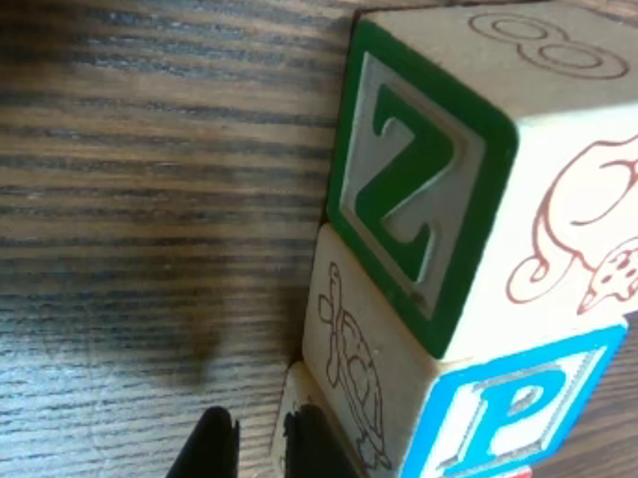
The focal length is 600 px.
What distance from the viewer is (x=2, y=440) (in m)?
0.09

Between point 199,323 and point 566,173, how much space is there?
0.06m

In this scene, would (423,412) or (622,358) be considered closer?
(423,412)

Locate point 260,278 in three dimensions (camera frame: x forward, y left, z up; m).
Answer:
(0.091, 0.009, -0.006)

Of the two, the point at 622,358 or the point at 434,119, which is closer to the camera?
the point at 434,119

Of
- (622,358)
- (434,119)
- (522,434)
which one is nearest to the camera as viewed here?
(434,119)

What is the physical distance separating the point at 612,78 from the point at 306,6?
0.03m

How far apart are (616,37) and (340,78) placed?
31 millimetres

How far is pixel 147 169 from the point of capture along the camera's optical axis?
7.2cm

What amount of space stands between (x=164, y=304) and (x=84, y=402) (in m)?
0.02

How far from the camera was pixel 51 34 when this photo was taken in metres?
0.06

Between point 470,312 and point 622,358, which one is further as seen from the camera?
point 622,358

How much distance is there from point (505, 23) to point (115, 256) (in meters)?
0.06

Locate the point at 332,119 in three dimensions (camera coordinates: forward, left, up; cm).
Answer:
(7.9, -0.2, 1.6)

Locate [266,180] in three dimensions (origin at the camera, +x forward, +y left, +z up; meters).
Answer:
(0.081, 0.007, 0.008)

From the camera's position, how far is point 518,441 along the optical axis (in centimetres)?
8.8

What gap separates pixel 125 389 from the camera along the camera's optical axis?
0.305 feet

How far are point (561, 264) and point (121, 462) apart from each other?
80 millimetres

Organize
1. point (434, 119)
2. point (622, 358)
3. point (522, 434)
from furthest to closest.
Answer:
point (622, 358), point (522, 434), point (434, 119)

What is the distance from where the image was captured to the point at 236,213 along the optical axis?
8.2cm

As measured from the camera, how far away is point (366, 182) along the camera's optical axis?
0.07m

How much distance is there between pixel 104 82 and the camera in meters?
0.06

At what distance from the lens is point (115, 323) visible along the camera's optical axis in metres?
0.08
